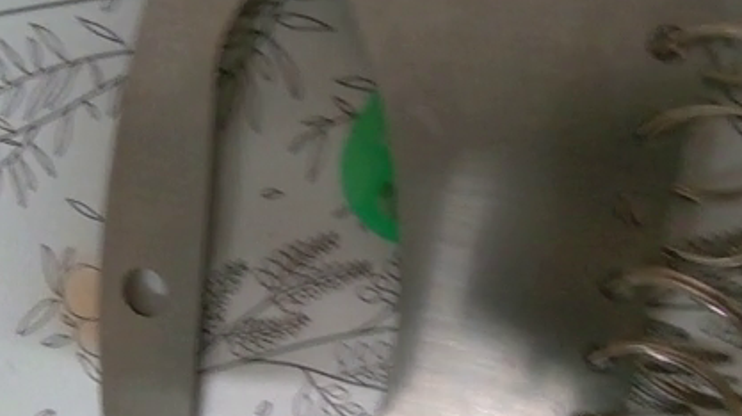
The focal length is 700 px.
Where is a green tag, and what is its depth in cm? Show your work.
Pixel: (369, 168)
Edge pixels: (359, 112), (374, 234)
Size in the image = sqrt((374 - 359)^2 + (234 - 112)^2) = 123 px
Real size: about 1.8 cm
Distance = focal length * real size / size in the image = 700 * 1.8 / 123 = 10.2 cm
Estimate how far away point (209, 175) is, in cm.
10.9
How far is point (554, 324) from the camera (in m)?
0.096
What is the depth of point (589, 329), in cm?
9.5
